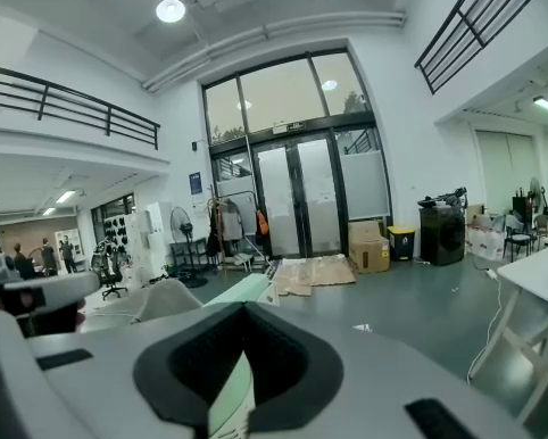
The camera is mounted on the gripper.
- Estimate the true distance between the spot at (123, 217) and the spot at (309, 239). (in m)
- Estimated: 5.440 metres.
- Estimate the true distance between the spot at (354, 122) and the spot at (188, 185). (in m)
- Estimated: 3.547 metres.
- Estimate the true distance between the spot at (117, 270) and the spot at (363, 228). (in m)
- Estimated: 5.100 metres.
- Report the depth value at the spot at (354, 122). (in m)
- 2.915 metres, roughly.
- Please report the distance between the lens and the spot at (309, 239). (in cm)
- Estimated at 326.5 centimetres.
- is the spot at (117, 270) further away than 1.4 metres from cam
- yep
